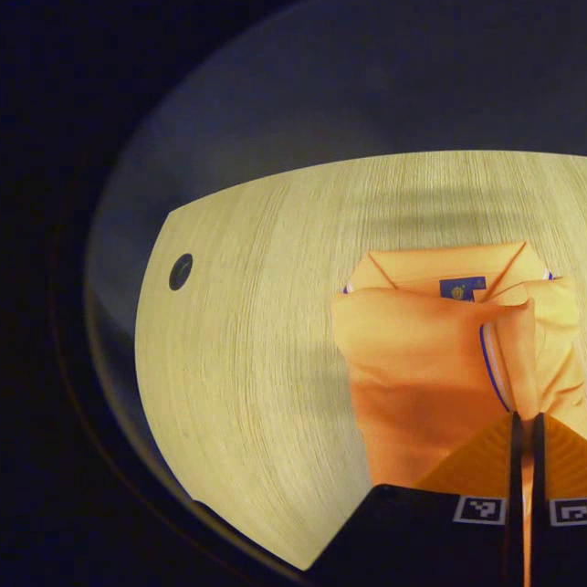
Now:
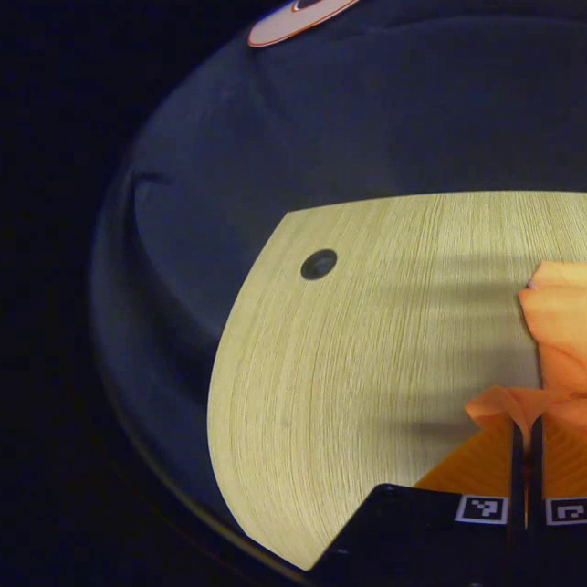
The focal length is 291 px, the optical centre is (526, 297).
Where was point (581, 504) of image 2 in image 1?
on the gripper
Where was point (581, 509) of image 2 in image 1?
on the gripper
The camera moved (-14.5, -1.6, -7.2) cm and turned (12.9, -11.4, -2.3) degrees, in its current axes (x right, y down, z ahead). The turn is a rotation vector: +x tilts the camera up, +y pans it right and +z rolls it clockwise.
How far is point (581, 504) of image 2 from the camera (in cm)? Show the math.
In image 1: it moves with the camera, so can't triangulate
Estimated depth ≈ 6.4 cm
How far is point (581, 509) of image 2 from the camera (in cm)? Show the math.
In image 1: it moves with the camera, so can't triangulate
Estimated depth ≈ 6.1 cm
